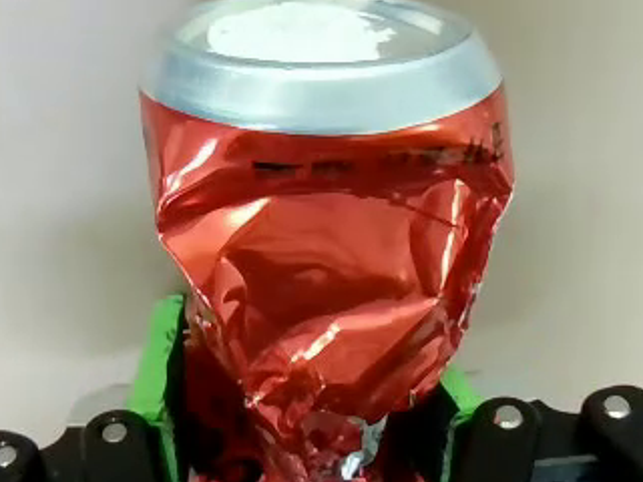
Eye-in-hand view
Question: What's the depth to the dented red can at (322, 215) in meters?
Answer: 0.097 m

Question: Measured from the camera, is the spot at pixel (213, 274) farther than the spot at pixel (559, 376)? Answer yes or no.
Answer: no

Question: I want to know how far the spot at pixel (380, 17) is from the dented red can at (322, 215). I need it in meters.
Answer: 0.033 m

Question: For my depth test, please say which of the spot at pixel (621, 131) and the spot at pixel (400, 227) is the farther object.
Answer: the spot at pixel (621, 131)

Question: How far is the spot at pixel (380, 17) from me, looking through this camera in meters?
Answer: 0.106 m

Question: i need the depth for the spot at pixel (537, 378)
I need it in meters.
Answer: 0.176 m

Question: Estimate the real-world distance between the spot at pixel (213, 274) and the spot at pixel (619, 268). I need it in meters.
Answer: 0.105 m

